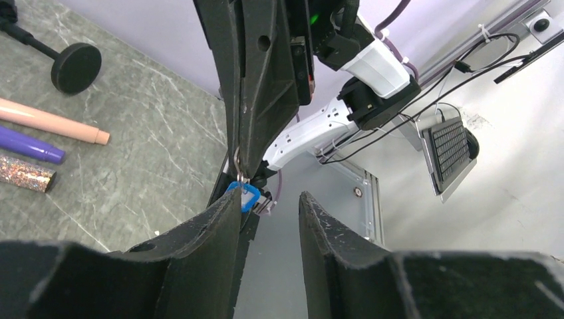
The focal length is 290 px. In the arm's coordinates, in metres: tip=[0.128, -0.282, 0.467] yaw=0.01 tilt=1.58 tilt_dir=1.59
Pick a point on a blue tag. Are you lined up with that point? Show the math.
Blue tag: pixel (251, 193)
Going straight down, the gripper lands: below the picture
Offset right in the picture ≈ 0.011 m
Offset up in the picture ≈ 0.029 m
Picture right, in the arm's axes = (cos(yaw), sin(yaw)) = (cos(0.01), sin(0.01)) = (1.000, 0.010)
Picture up, in the arm's axes = (-sin(yaw), cos(yaw)) = (-0.010, 1.000)
Move = offset right × picture right + offset up × picture up = 0.011 × (1.000, 0.010) + 0.029 × (-0.010, 1.000) = (0.011, 0.029) m
Target = tip + move = (0.128, -0.282) + (0.011, 0.029) = (0.139, -0.253) m
Length of the move = √(0.011² + 0.029²) = 0.031 m
Lined up (within 0.02 m)? 0.031 ≥ 0.02, so no
